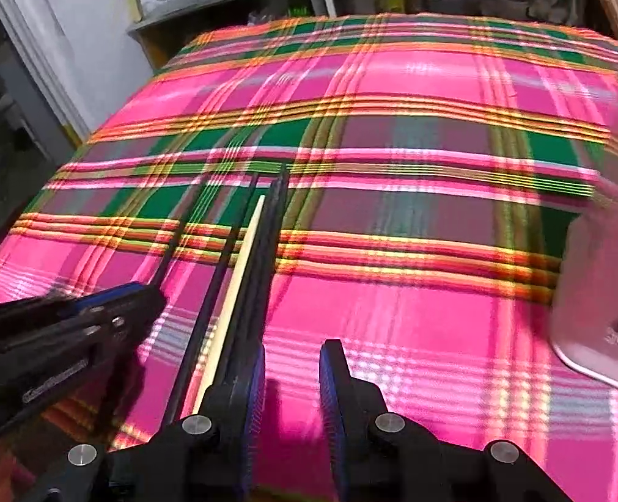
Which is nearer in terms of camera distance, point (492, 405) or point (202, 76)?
point (492, 405)

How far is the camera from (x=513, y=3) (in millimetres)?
1021

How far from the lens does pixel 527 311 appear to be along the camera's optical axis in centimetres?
15.4

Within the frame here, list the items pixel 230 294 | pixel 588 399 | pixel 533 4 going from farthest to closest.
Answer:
1. pixel 533 4
2. pixel 230 294
3. pixel 588 399

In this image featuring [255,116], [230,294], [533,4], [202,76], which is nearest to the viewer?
[230,294]

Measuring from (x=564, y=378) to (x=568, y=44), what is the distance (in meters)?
0.419

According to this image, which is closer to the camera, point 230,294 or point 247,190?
point 230,294

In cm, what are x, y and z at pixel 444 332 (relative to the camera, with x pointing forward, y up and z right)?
(15.8, -3.6, 6.1)

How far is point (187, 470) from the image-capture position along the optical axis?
0.204 ft

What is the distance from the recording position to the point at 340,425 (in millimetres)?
81

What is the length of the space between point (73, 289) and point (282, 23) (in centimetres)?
48.7

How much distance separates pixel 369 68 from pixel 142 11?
1.284 m

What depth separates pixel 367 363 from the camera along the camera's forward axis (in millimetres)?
158

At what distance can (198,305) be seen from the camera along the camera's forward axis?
0.657ft

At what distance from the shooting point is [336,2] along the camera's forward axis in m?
1.044

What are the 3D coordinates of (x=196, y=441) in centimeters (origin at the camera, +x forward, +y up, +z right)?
(7.0, -4.0, -2.3)

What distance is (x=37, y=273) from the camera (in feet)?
0.839

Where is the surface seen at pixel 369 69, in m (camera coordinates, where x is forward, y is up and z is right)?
(0.320, 0.168, 0.058)

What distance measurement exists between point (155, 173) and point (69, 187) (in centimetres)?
12.2

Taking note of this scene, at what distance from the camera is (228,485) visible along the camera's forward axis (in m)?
0.063

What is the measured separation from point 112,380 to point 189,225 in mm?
113

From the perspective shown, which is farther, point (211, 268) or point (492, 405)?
point (211, 268)

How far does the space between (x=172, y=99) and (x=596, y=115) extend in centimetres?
43.5
